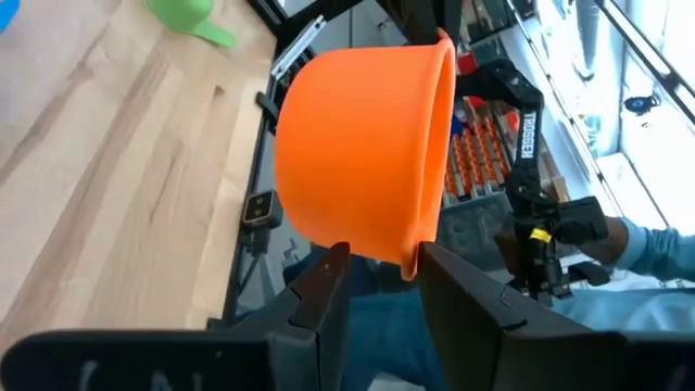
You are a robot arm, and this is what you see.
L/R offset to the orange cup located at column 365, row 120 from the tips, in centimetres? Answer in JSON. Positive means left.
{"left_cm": 0.6}

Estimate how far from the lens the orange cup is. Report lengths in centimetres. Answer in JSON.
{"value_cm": 9.8}

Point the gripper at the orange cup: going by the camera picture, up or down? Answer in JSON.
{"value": "up"}

